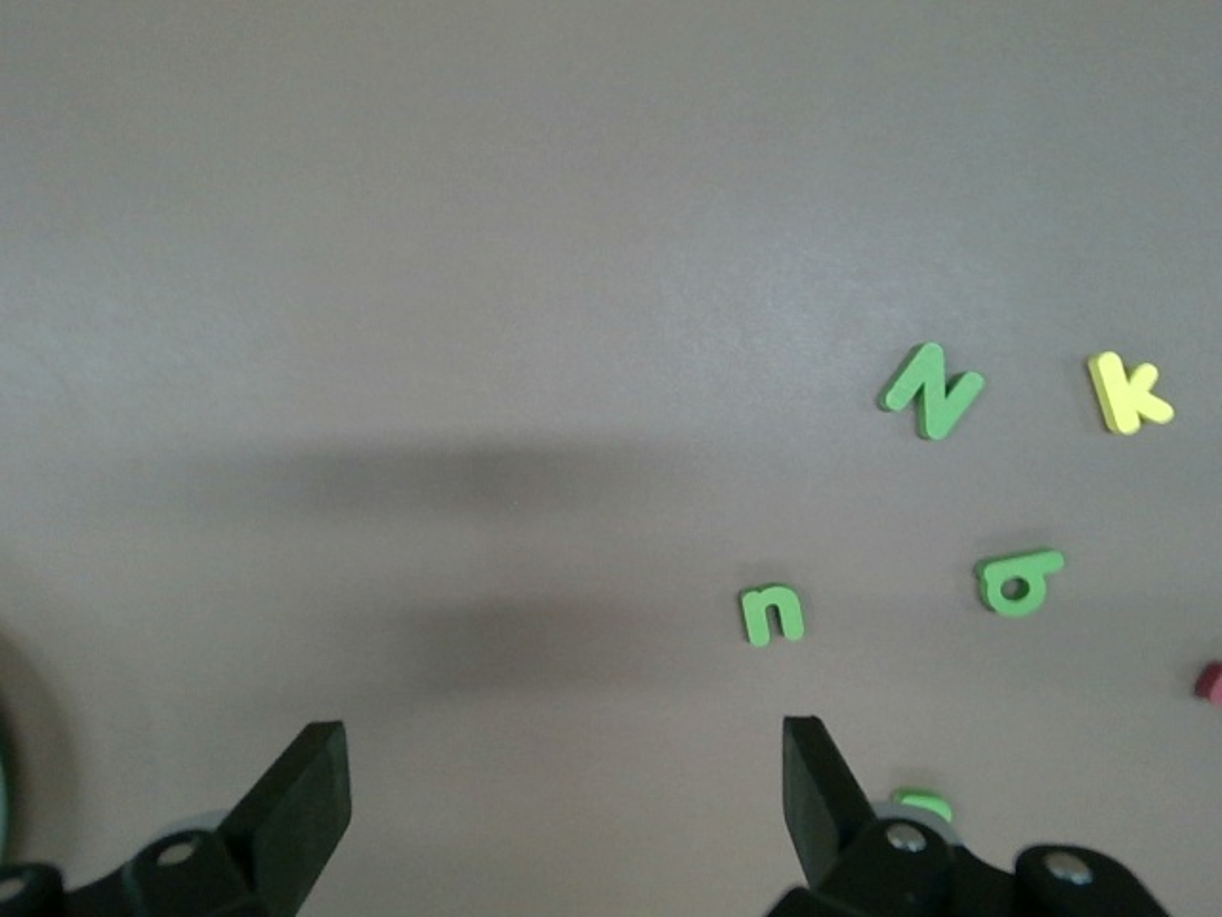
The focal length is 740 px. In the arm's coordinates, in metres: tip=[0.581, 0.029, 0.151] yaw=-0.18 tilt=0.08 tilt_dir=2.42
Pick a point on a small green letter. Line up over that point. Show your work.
Small green letter: pixel (770, 597)
Going straight down, the gripper lands at: (612, 573)
Gap right in the picture ≈ 0.067 m
Gap up in the picture ≈ -0.009 m
Picture right, in the arm's axes = (cos(yaw), sin(yaw)) = (cos(-0.18), sin(-0.18)) = (0.984, -0.179)
Picture up, in the arm's axes = (-sin(yaw), cos(yaw)) = (0.179, 0.984)
Move = gap right × picture right + gap up × picture up = 0.067 × (0.984, -0.179) + (-0.009) × (0.179, 0.984) = (0.064, -0.021) m
New position = tip + move = (0.581, 0.029) + (0.064, -0.021) = (0.645, 0.008) m
Length of the move = √(0.064² + (-0.021)²) = 0.067 m
Lined up before moving (within 0.02 m)? 0.067 ≥ 0.02, so no
